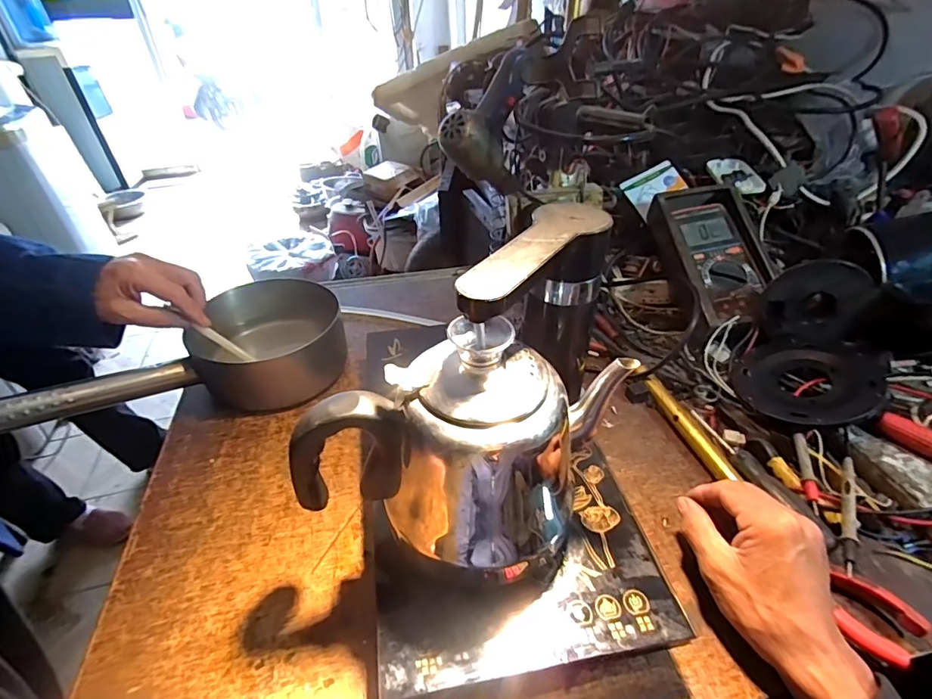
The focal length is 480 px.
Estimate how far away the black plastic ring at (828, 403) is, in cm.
49.0
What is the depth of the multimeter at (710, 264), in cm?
63.3
